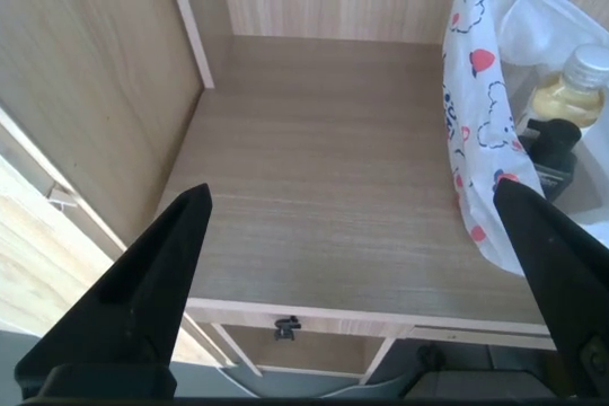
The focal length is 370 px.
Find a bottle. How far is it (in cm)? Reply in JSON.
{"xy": [568, 97], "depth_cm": 33.3}
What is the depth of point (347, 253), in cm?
40.6
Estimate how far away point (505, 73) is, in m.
0.438
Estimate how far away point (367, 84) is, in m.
0.563
